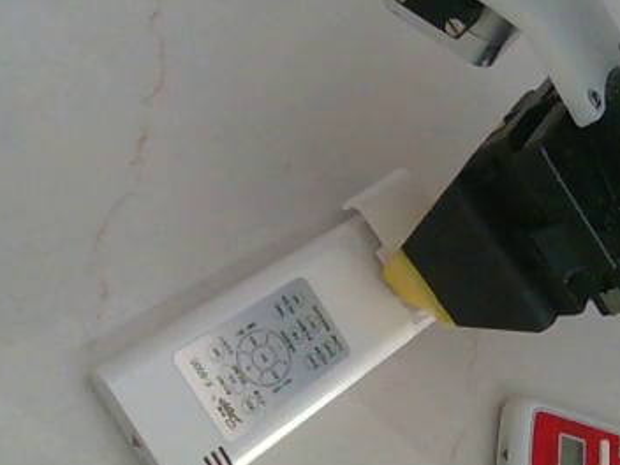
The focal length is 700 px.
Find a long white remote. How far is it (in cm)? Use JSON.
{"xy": [203, 395], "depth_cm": 23.0}
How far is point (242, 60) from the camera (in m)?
0.30
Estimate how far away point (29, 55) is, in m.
0.25
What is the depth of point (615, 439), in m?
0.32
